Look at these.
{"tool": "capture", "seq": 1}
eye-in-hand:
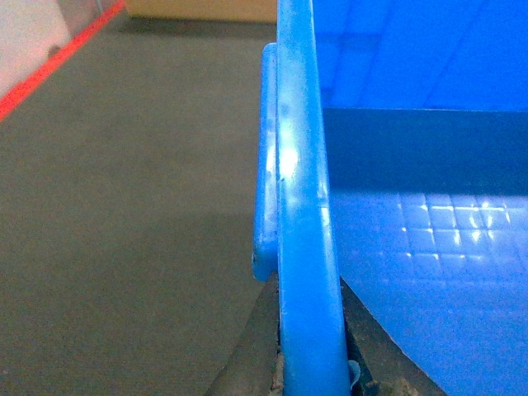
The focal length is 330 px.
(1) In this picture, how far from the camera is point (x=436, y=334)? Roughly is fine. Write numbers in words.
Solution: twenty-three centimetres
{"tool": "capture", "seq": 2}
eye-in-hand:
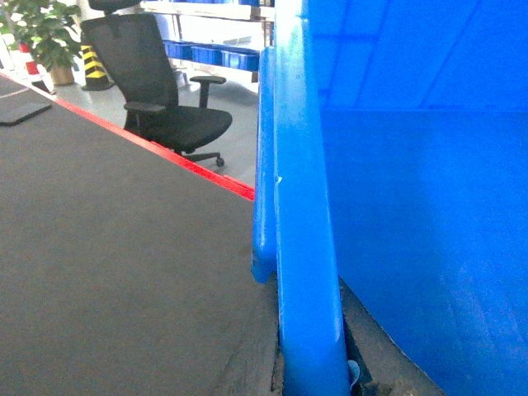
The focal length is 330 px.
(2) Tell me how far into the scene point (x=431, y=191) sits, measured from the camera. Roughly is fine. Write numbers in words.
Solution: twenty-eight centimetres
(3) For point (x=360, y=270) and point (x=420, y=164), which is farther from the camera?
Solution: point (x=420, y=164)
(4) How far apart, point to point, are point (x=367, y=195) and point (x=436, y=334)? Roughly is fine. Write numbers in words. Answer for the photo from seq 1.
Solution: twelve centimetres
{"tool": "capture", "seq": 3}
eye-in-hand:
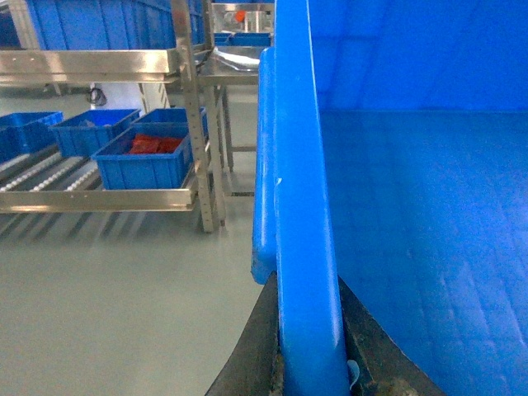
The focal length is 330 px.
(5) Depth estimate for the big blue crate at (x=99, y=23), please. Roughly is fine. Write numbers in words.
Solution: one hundred four centimetres
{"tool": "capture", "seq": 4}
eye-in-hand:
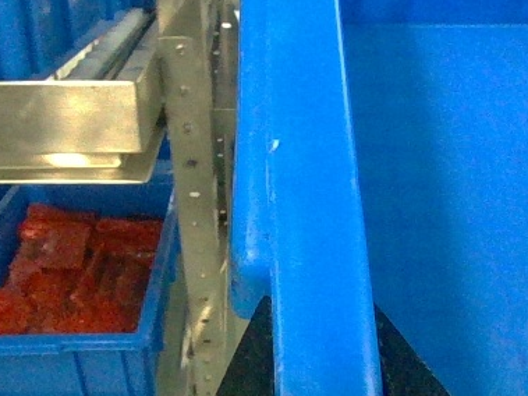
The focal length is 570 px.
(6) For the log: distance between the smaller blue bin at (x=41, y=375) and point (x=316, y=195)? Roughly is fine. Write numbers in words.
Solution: eighty-two centimetres
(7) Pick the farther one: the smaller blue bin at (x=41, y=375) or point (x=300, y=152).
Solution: the smaller blue bin at (x=41, y=375)
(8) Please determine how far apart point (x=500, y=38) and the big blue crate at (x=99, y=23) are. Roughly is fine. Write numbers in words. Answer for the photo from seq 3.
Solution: one hundred fifteen centimetres
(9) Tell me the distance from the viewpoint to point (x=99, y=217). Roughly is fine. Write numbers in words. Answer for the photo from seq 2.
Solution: fifty-nine centimetres
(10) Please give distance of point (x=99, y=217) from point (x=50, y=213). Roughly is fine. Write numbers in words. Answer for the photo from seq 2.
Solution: nine centimetres
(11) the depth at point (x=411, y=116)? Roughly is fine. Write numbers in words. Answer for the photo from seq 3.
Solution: thirty-three centimetres
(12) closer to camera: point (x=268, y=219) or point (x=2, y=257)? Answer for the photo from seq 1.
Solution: point (x=268, y=219)
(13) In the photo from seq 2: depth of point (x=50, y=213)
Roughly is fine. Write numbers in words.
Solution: sixty centimetres
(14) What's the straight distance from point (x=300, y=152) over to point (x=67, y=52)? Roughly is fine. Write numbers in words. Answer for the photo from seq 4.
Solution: fifty-nine centimetres
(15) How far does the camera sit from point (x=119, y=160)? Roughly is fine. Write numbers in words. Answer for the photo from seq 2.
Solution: seventy-seven centimetres
